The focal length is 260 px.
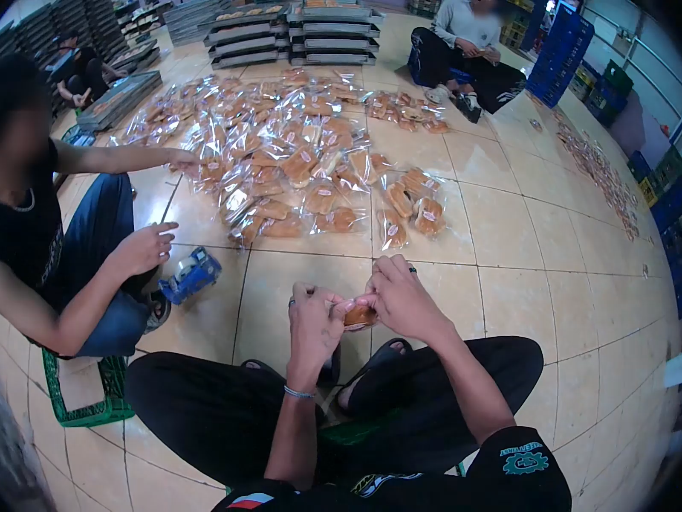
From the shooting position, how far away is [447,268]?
2.801 ft

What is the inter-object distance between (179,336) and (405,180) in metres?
0.965

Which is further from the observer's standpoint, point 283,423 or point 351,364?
point 351,364

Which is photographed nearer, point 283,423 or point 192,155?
point 283,423

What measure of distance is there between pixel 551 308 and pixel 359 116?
1232 millimetres

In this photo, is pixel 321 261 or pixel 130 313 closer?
pixel 130 313

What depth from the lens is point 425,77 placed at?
134.4cm

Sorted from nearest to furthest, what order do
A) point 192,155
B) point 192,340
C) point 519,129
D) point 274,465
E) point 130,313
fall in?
1. point 274,465
2. point 130,313
3. point 192,340
4. point 192,155
5. point 519,129

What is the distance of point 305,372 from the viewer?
0.327m

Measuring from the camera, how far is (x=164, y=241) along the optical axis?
0.414 metres

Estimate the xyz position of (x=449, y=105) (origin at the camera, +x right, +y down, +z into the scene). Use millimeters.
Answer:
(654, -885, 1277)

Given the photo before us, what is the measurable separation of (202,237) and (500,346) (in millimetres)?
911

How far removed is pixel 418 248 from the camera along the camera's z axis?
0.857 meters

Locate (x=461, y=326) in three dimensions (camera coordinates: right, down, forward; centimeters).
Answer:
(39.7, 23.2, 77.5)

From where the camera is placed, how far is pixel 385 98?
1201mm

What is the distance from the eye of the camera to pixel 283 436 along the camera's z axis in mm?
305

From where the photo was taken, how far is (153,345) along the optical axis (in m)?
0.611

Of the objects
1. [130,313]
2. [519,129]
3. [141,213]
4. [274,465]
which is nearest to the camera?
[274,465]

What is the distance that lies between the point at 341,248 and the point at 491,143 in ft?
3.716

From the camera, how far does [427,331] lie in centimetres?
35.3

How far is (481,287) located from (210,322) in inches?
36.01

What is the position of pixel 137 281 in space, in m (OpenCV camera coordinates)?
(-0.697, 0.091, 0.698)

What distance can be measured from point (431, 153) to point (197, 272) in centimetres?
106.4
